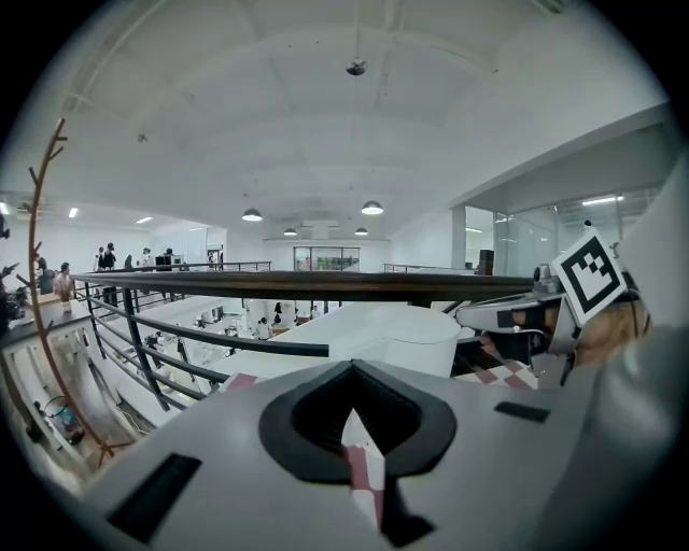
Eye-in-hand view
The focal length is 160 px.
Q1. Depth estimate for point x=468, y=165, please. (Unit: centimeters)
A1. around 177.5 centimeters

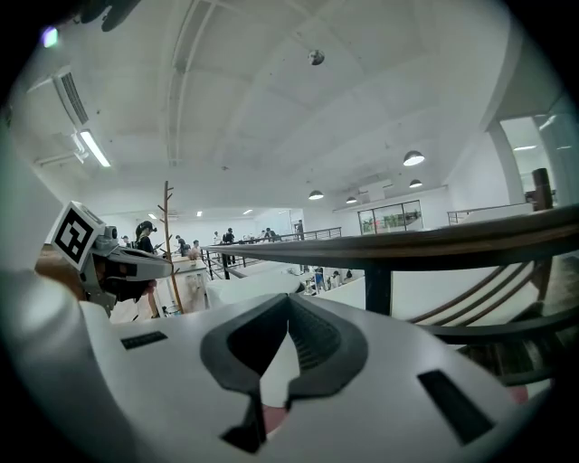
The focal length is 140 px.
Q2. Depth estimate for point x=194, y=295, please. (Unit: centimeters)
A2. around 243.6 centimeters

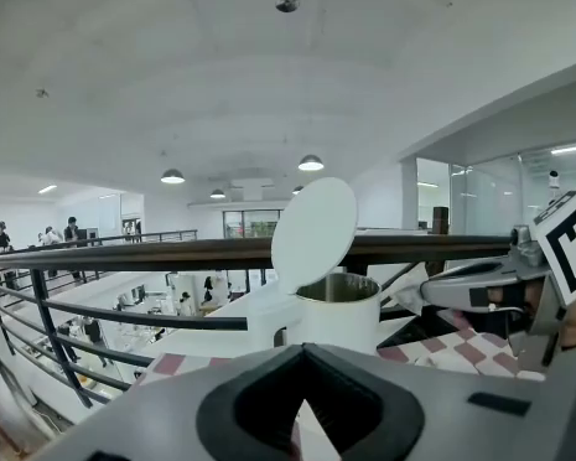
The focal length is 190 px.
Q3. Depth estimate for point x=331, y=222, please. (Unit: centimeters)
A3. around 19.1 centimeters

